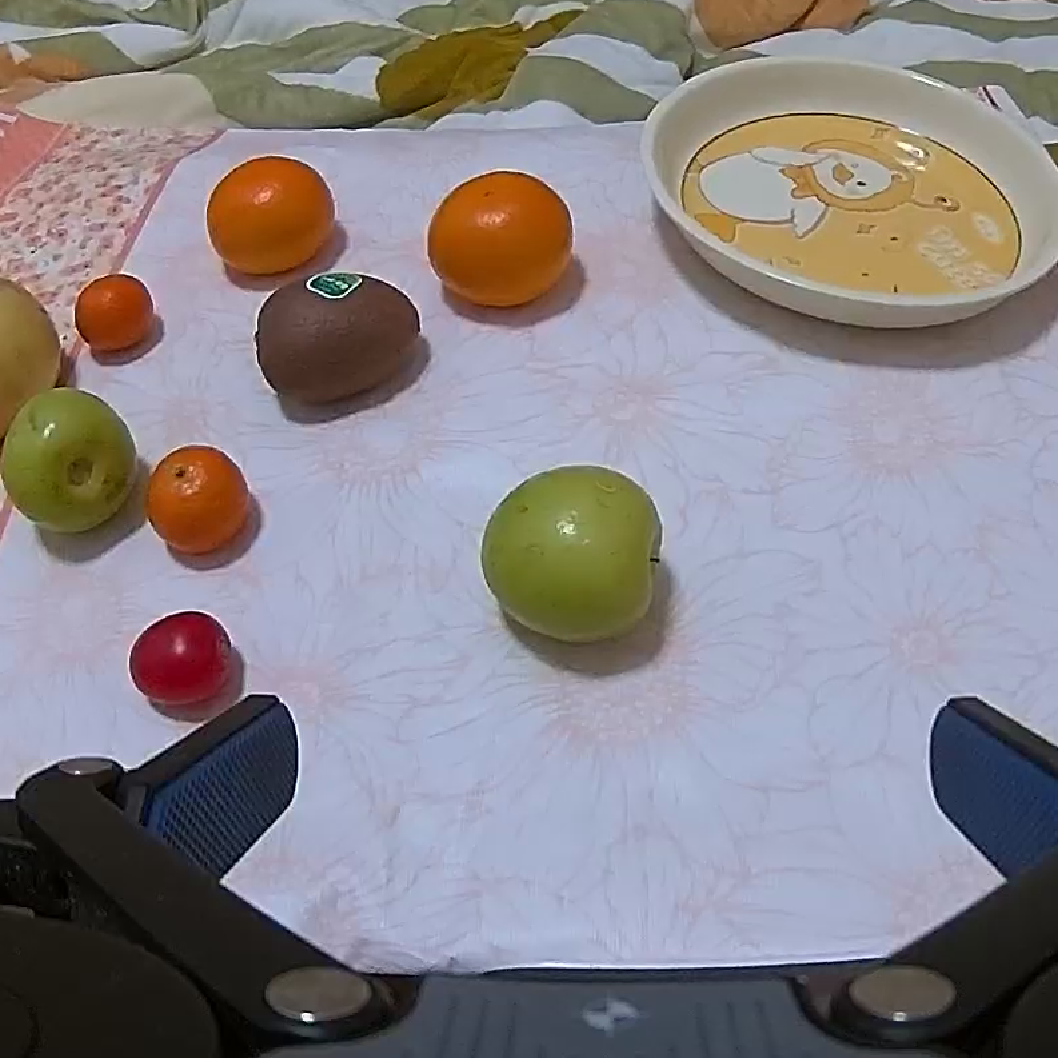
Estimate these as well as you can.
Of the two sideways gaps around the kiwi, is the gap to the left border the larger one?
No.
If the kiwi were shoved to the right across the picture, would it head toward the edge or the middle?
The middle.
